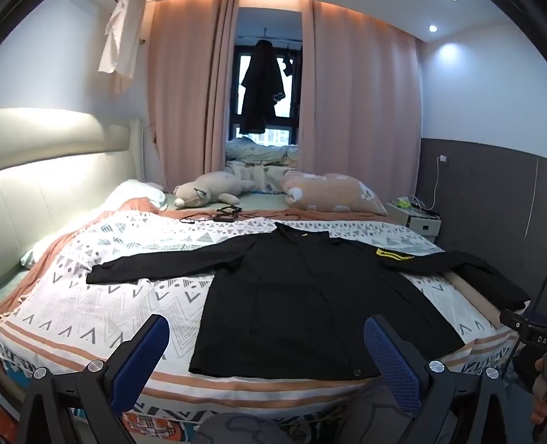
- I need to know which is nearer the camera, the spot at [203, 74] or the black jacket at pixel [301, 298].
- the black jacket at pixel [301, 298]
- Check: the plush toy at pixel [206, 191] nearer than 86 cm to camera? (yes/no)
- no
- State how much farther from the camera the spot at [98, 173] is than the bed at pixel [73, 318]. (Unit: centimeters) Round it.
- around 75 cm
